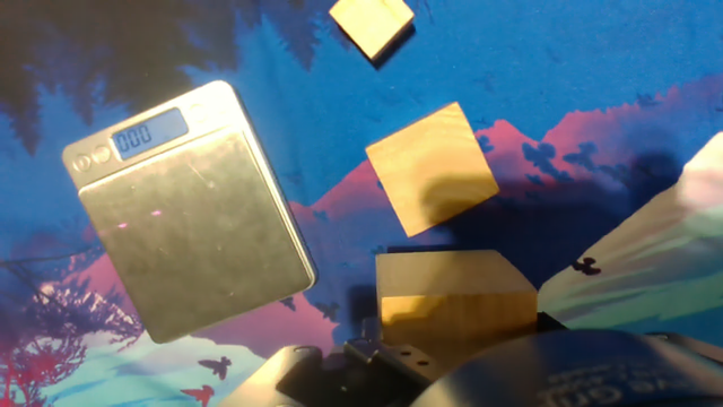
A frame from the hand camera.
What depth would a depth sensor at the camera report for the spot at pixel (145, 271)? Roughly is fine. Say it as you would aloud.
Two hundred ninety-three millimetres.
Depth estimate for the spot at pixel (610, 155), please. Roughly is fine. Say it as you would aloud.
Two hundred eighty-four millimetres.
Is the spot at pixel (585, 97) more than 600 millimetres from where the picture was taken?
No.
Compute the norm of the vector from the spot at pixel (583, 60) to the spot at pixel (90, 297). Roughly is fine. Say it as you would aloud.
Three hundred seventeen millimetres.
Estimate depth: the spot at pixel (583, 60). Roughly is fine. Say it as you would aloud.
Two hundred seventy-five millimetres.
need distance the spot at pixel (66, 258) to the spot at pixel (145, 271)
Roughly is fine. Say it as you would aloud.
Fifty-eight millimetres.
Depth estimate for the spot at pixel (90, 297), please. Roughly is fine. Say it as you would aloud.
Three hundred fourteen millimetres.
